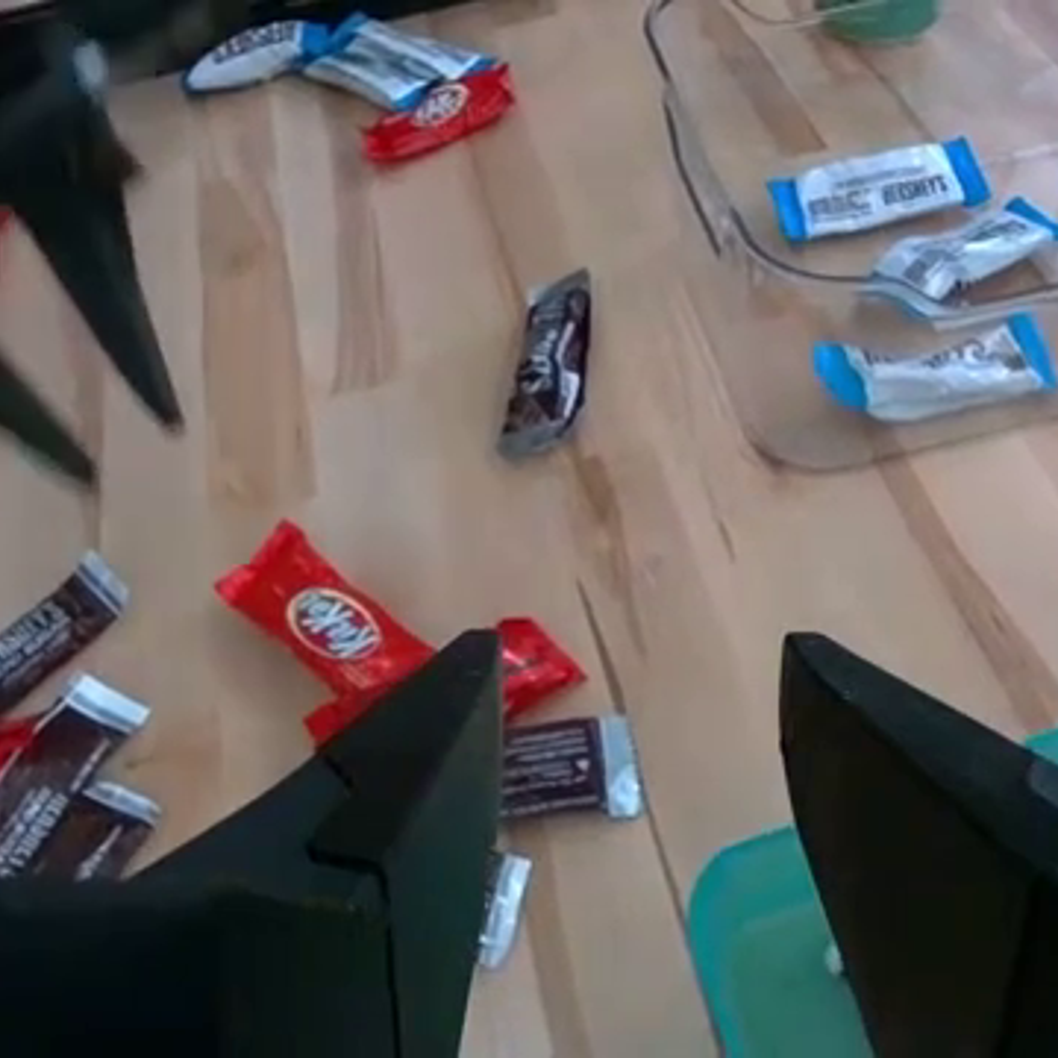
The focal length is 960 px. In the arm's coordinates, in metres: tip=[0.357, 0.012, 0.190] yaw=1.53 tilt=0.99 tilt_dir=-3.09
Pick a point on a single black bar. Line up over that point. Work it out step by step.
Single black bar: at (553, 365)
Where the gripper would land: (702, 970)
Error right in the image ≈ -0.043 m
Error up in the image ≈ 0.221 m
Image right, in the arm's axes = (cos(yaw), sin(yaw)) = (cos(1.53), sin(1.53)) = (0.041, 0.999)
Image up, in the arm's axes = (-sin(yaw), cos(yaw)) = (-0.999, 0.041)
Move = error right * image right + error up * image up = -0.043 * (0.041, 0.999) + 0.221 * (-0.999, 0.041) = (-0.223, -0.034) m
Goal = tip + move = (0.357, 0.012) + (-0.223, -0.034) = (0.134, -0.022) m
Length of the move = sqrt((-0.223)^2 + (-0.034)^2) = 0.226 m
Lined up before the move (within 0.02 m)? 0.226 >= 0.02, so no
